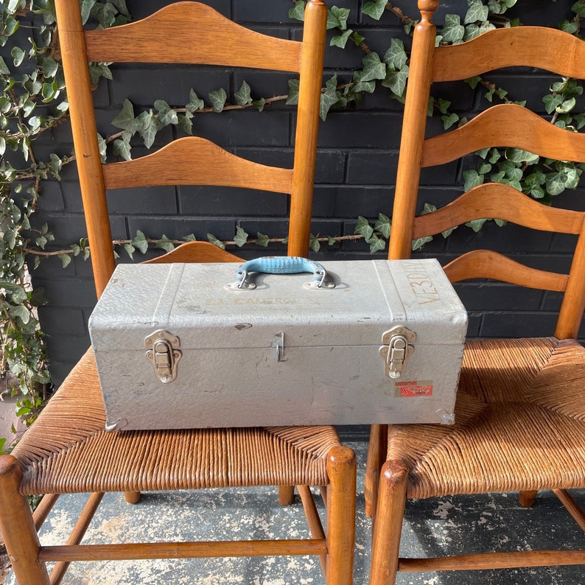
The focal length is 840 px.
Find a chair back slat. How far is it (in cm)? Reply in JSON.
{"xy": [197, 169], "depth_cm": 129.1}
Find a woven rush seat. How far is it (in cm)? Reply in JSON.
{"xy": [176, 453], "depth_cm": 111.4}
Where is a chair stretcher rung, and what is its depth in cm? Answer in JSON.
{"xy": [182, 550], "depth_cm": 115.2}
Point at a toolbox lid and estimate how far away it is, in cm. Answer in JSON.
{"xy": [278, 306], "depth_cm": 107.9}
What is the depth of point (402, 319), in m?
1.067
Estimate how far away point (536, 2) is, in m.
1.364
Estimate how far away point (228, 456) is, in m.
1.111
